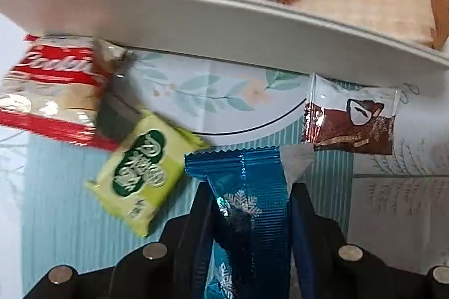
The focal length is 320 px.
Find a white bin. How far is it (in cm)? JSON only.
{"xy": [76, 6], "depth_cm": 13.3}
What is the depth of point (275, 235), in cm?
10.3
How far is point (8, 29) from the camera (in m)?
0.18
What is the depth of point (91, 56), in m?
0.17
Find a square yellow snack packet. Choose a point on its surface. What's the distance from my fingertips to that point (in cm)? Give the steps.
Where the fingertips would meet: pixel (246, 195), depth ~ 13.1 cm
Square yellow snack packet: pixel (145, 167), depth ~ 17.2 cm
Forward = object depth - fingertip depth = 17.2 - 13.1 = 4.1 cm
Right of the fingertips ~ -5.8 cm
Down from the fingertips ~ -0.4 cm
Total distance = sqrt(forward**2 + right**2 + down**2) = sqrt(4.1**2 + (-5.8)**2 + (-0.4)**2) = 7.1 cm
